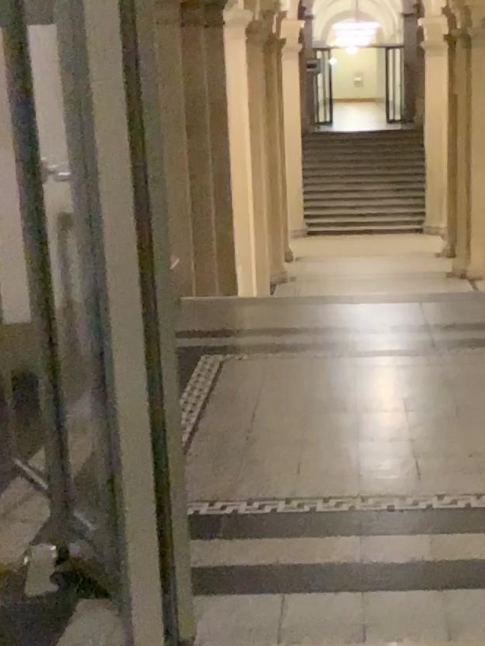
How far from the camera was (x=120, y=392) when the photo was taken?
263 cm

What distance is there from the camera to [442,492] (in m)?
3.79

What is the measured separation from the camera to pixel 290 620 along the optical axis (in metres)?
2.92

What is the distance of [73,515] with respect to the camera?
351 cm

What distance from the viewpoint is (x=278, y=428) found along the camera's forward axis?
4.53 m
